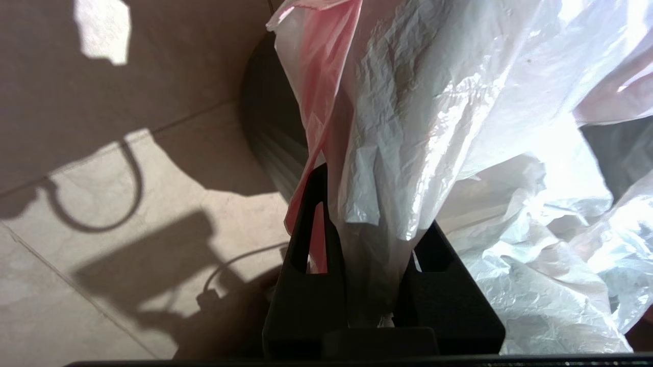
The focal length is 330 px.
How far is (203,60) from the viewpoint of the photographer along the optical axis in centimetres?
32.1

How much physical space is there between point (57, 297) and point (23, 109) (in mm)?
203

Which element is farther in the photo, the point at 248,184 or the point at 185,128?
the point at 248,184

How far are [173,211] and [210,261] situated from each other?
0.307ft

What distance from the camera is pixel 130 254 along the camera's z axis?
1.219 feet

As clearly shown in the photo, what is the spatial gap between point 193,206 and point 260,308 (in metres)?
0.225

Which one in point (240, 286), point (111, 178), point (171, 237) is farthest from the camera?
point (240, 286)

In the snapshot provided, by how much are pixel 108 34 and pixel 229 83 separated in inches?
4.26

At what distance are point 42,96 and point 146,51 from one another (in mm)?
89

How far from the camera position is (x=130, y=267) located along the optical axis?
379 mm

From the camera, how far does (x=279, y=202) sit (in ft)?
1.471

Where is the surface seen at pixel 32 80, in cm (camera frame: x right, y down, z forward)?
(-23.1, -8.5, 26.4)

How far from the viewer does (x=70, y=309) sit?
1.199ft

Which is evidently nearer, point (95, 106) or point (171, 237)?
point (95, 106)

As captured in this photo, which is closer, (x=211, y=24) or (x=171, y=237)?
(x=211, y=24)

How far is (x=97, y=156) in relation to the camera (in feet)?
1.020

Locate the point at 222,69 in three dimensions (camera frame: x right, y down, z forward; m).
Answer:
(-0.101, -0.119, 0.334)

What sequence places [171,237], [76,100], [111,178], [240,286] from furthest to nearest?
1. [240,286]
2. [171,237]
3. [111,178]
4. [76,100]

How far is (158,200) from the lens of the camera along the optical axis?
0.361m

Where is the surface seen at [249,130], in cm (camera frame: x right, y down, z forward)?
(-8.3, -6.3, 37.0)

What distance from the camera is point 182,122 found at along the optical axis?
1.105 ft

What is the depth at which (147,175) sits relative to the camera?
342 millimetres

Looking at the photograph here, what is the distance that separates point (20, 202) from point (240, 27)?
256mm
